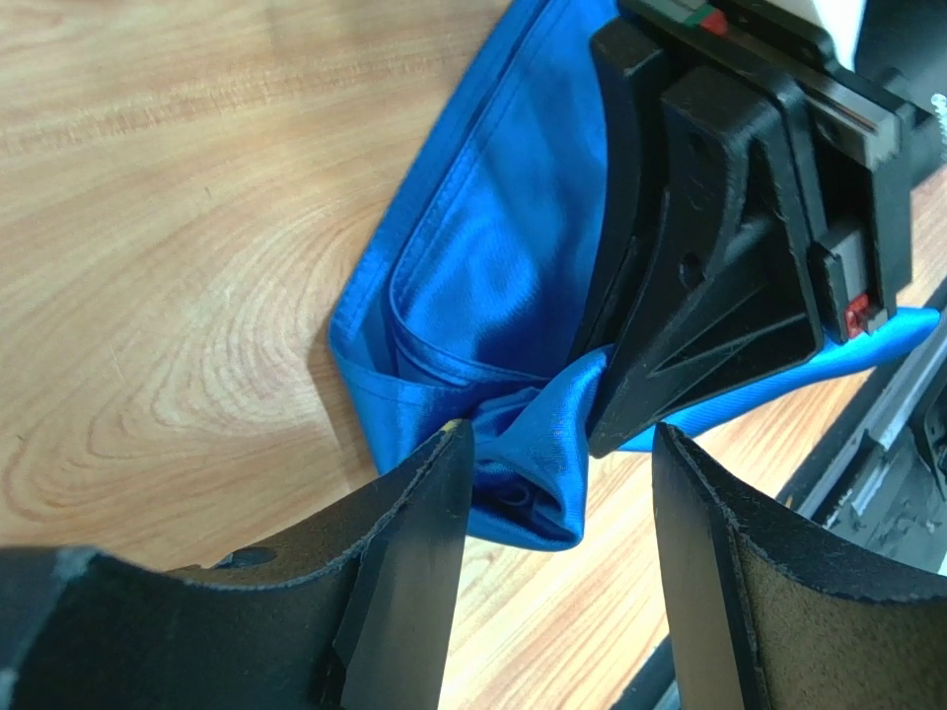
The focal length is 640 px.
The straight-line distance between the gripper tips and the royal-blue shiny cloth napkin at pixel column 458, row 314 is 70 mm.
